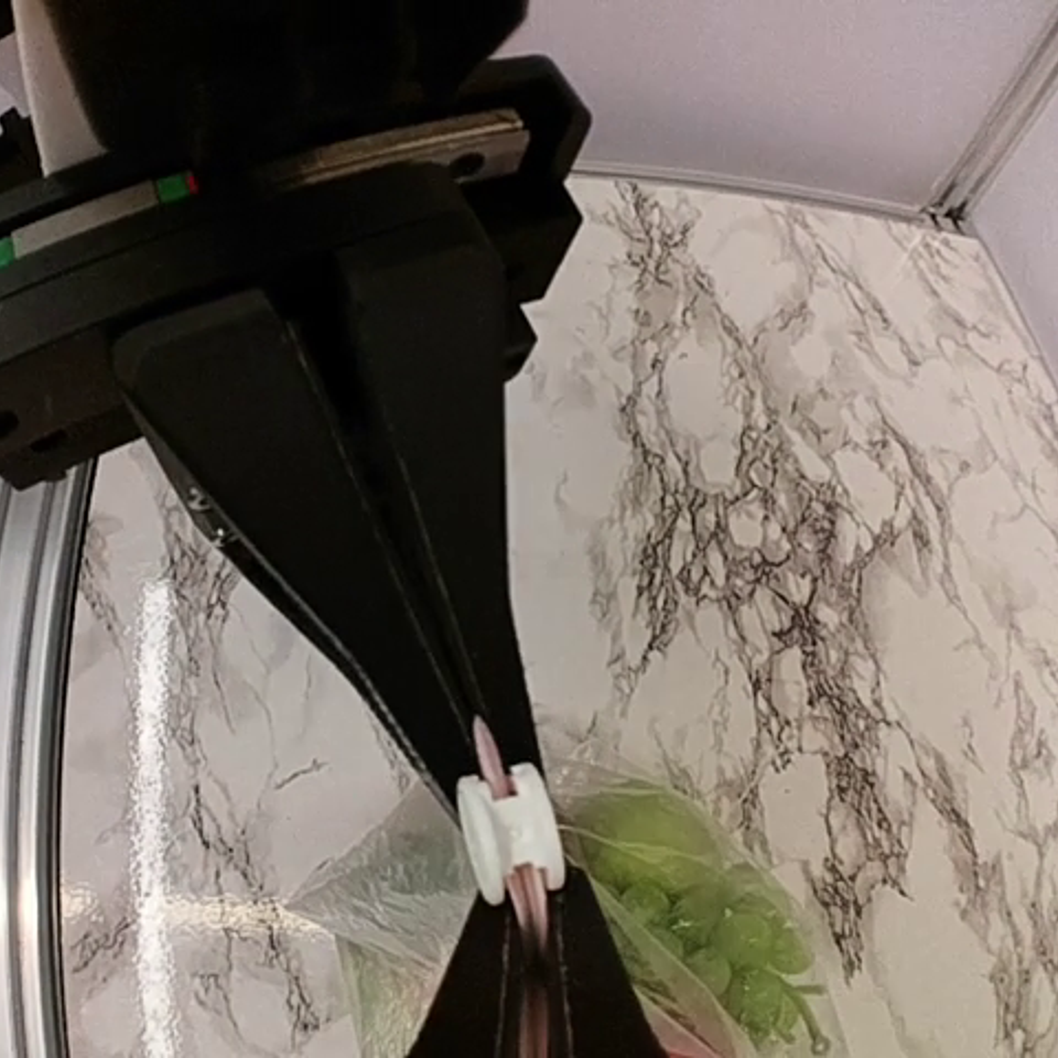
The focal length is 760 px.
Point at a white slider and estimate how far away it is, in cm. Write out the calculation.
Position in the image: (512, 832)
Endpoints: (468, 844), (556, 822)
Size in the image = √((556 − 468)² + (844 − 822)²) = 91 px
Real size ≈ 1.1 cm
Distance from the camera = focal length × real size ÷ size in the image = 760 × 1.1 ÷ 91 = 9.2 cm
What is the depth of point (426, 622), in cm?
9.1
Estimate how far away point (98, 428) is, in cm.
11.5
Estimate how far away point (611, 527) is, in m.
0.41
